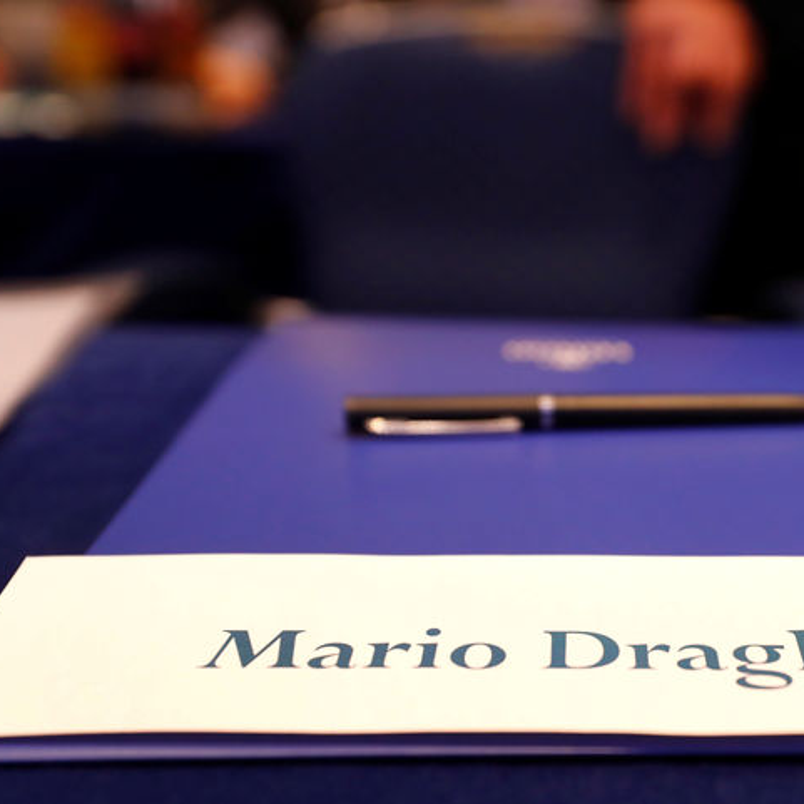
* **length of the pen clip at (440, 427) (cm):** 4.2
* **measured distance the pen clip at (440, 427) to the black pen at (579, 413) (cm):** 3.7
